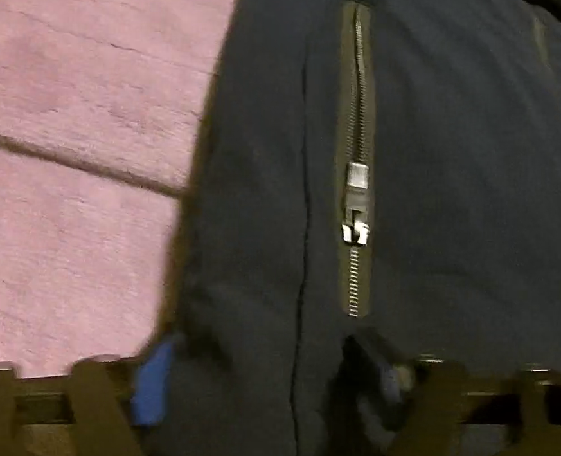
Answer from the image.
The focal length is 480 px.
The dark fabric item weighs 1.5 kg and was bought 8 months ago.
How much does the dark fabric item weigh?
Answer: It weighs 1.5 kg.
Depth-wise, how much farther is the spot at (256, 114) than the spot at (540, 383)? No need to be exact.
Answer: The spot at (256, 114) is farther by 97 millimeters.
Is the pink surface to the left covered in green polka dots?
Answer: No, it's plain pink with seam lines.
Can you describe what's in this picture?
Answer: A dark piece of clothing with a metal zip lies on a pink fabric-like surface, with parts of a gripper showing along the bottom edge.
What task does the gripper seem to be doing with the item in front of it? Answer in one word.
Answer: Folding
What's the depth of the dark jacket @ (457, 131) in this frame? No need to be exact.
Answer: Depth: 227 millimeters.
What's the distance between the dark jacket @ (457, 131) and the spot at (540, 383)? No need to be exact.
Answer: It's about 167 millimeters.
In this picture, how far from the camera is the spot at (36, 27)? No need to be exact.
Answer: That's 187 millimeters.
